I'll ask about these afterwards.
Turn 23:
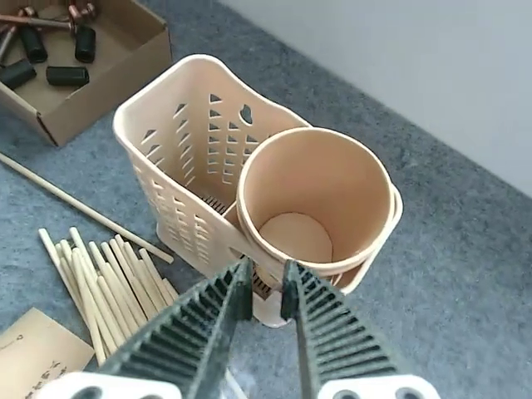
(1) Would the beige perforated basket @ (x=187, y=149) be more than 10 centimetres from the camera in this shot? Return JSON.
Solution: {"estimate": true}
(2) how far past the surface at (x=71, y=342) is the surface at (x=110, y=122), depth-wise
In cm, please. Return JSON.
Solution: {"estimate_cm": 12.8}
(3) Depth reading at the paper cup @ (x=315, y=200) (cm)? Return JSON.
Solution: {"estimate_cm": 24.5}
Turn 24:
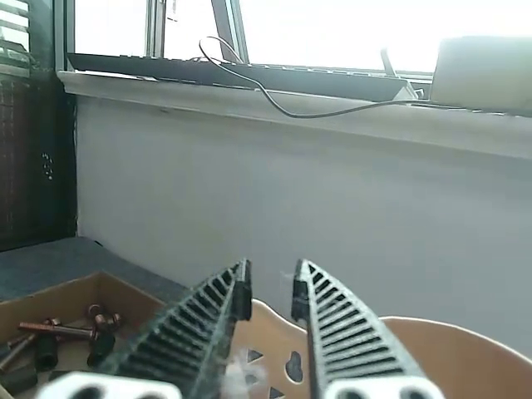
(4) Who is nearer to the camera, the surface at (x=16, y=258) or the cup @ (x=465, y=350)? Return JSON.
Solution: {"estimate": "cup @ (x=465, y=350)"}
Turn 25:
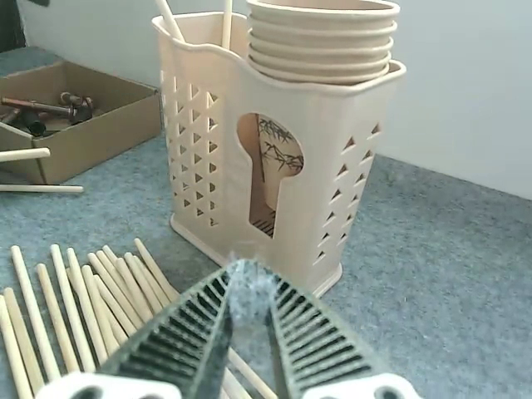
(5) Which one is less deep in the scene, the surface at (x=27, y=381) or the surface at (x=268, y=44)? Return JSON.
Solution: {"estimate": "surface at (x=268, y=44)"}
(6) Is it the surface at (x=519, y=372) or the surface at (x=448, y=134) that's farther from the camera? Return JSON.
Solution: {"estimate": "surface at (x=448, y=134)"}
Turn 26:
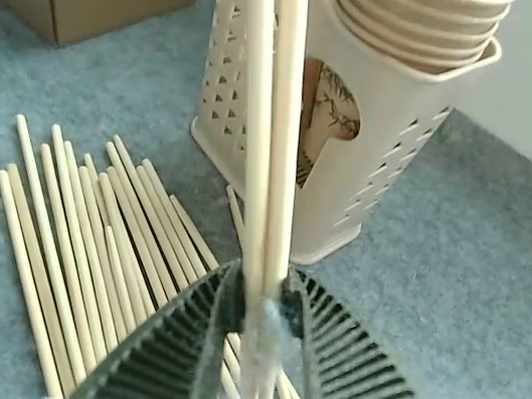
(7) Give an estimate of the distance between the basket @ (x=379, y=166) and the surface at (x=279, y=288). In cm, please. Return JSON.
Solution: {"estimate_cm": 12.9}
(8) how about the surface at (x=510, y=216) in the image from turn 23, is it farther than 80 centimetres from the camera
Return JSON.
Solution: {"estimate": false}
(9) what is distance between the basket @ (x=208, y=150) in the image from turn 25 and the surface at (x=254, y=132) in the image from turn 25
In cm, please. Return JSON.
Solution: {"estimate_cm": 3.9}
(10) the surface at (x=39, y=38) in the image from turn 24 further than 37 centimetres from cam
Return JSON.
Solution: {"estimate": true}
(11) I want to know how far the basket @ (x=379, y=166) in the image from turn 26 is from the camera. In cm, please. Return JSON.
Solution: {"estimate_cm": 23.1}
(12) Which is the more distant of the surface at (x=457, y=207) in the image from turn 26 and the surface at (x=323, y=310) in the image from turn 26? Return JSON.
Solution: {"estimate": "surface at (x=457, y=207) in the image from turn 26"}
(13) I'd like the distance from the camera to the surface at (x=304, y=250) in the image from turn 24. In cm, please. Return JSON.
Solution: {"estimate_cm": 42.7}
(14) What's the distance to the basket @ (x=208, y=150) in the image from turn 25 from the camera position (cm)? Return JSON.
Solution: {"estimate_cm": 23.8}
